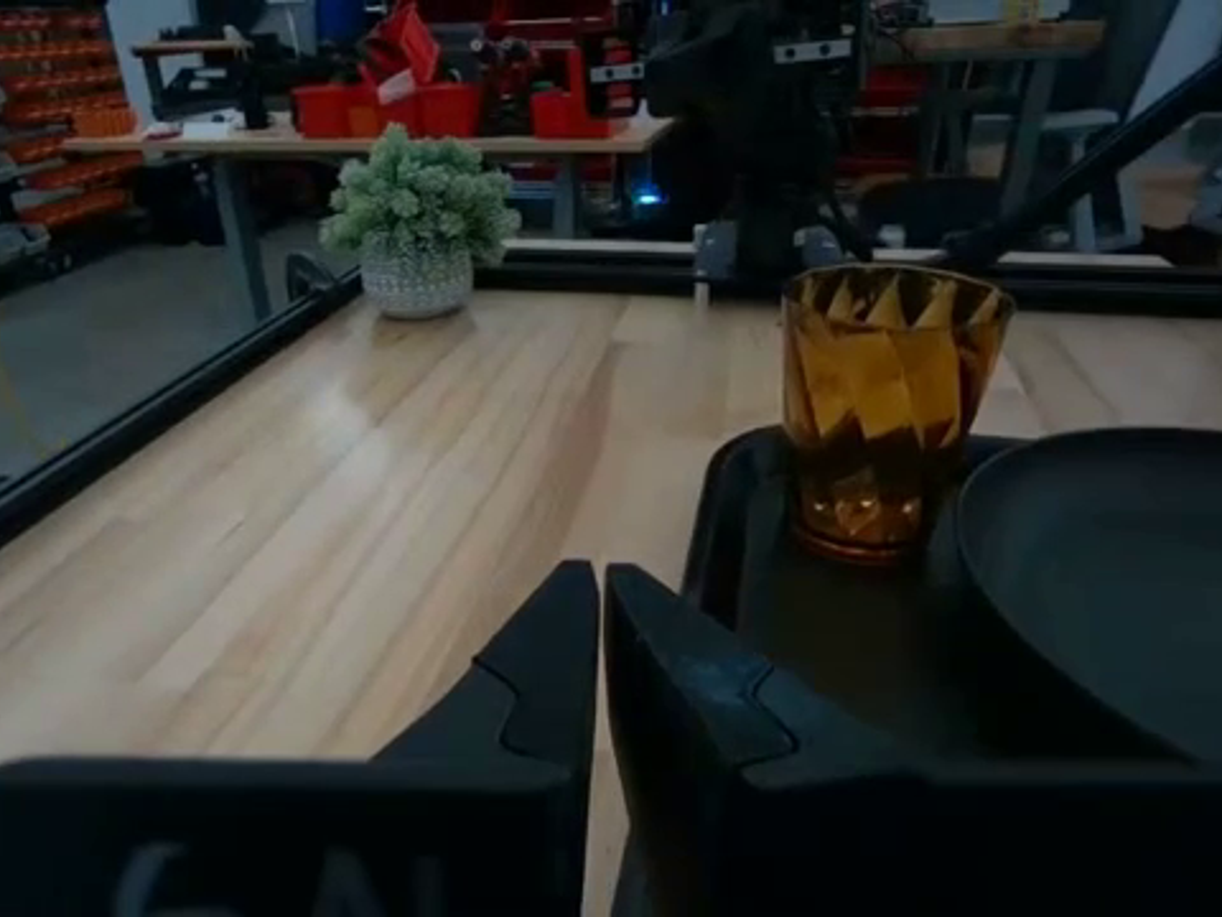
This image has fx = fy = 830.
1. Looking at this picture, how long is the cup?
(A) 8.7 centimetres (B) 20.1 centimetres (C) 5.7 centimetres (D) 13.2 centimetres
D
